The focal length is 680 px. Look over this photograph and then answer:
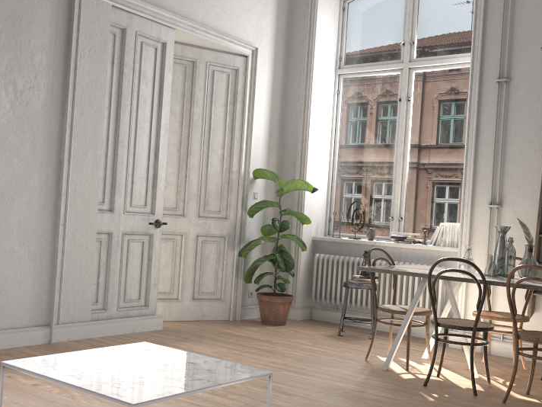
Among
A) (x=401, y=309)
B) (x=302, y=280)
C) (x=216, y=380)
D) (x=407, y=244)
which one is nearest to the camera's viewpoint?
(x=216, y=380)

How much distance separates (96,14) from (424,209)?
12.6 feet

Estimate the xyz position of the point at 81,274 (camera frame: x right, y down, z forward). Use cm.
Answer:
(-157, 58, 555)

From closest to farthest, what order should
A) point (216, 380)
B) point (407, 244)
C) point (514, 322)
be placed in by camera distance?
1. point (216, 380)
2. point (514, 322)
3. point (407, 244)

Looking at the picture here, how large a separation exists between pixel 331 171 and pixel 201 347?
121 inches

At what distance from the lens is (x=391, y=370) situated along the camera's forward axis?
520 centimetres

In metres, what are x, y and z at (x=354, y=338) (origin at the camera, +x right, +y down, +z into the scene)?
(0.81, 1.31, 6.54)

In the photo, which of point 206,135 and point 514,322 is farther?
point 206,135

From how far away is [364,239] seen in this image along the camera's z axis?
7582 mm

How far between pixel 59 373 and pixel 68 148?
2.97 meters

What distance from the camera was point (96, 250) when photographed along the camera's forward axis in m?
5.71

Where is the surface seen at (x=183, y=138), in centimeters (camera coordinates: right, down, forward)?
(-89, -66, 688)

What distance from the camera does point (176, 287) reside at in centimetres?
685

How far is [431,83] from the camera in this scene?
23.9 feet

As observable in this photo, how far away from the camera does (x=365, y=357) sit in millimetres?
5614

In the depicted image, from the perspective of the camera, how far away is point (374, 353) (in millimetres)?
5851

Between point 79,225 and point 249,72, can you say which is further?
point 249,72

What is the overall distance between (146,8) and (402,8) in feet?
9.87

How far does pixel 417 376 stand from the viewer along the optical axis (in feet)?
16.5

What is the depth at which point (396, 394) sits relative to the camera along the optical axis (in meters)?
4.44

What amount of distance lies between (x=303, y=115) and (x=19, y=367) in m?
5.25

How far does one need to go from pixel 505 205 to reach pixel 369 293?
168 centimetres

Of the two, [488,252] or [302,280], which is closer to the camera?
[488,252]
